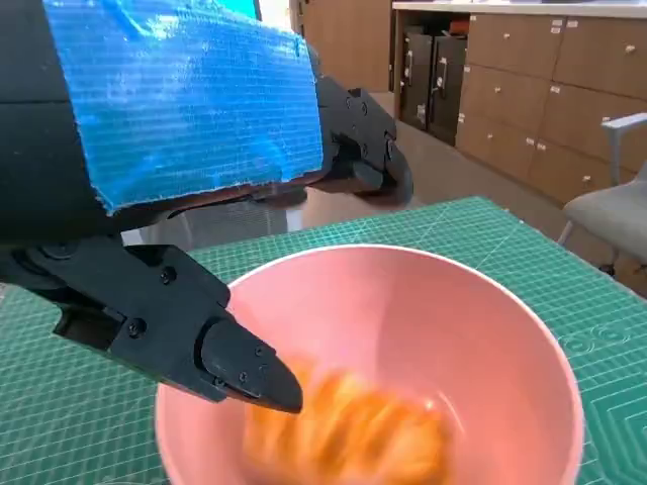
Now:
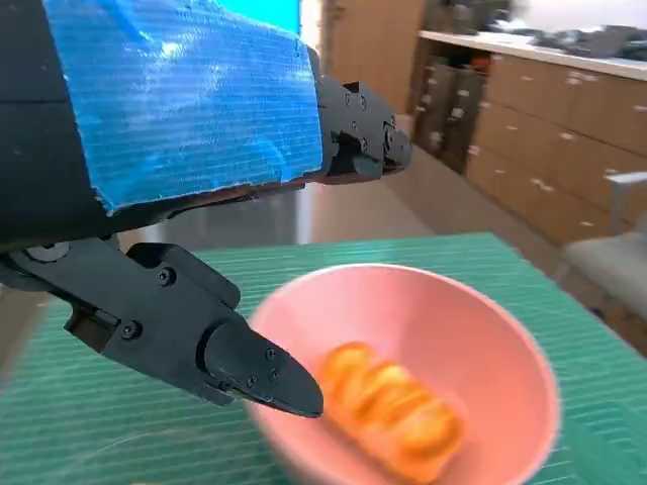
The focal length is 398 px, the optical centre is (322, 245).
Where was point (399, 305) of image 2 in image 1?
[371, 292]
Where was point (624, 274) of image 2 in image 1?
[632, 224]
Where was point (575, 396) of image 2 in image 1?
[592, 374]
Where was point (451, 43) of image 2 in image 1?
[428, 11]
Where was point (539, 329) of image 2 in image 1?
[543, 298]
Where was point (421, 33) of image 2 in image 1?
[397, 5]
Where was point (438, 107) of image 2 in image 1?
[421, 80]
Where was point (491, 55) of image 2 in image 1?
[469, 16]
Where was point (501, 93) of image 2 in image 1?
[483, 54]
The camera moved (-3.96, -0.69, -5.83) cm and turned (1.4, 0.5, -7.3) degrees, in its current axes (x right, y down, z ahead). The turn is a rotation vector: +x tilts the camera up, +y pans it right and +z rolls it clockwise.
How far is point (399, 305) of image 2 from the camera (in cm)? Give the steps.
Match in image 1: (371, 292)
Lens distortion: small
Corrected for the turn = (371, 292) rotated by (-1.4, -0.5, 7.3) degrees = (361, 307)
Shift in x = 361 - 399 = -38 px
Pixels from centre = 361 - 322 = 39 px
Depth = (focal length · move right - pixels from centre · move ahead) / shift = (398 · (-3.96) - 39 · (-5.83)) / (-38) = (-1576.08 - (-227.37)) / (-38) = -1348.71 / (-38) = 35.5 cm
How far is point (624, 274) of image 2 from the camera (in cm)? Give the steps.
Match in image 1: (632, 224)
Lens distortion: small
Corrected for the turn = (632, 224) rotated by (-1.4, -0.5, 7.3) degrees = (626, 273)
Shift in x = 626 - 624 = 2 px, too small to triangulate
Depth by eye ≈ 105.9 cm
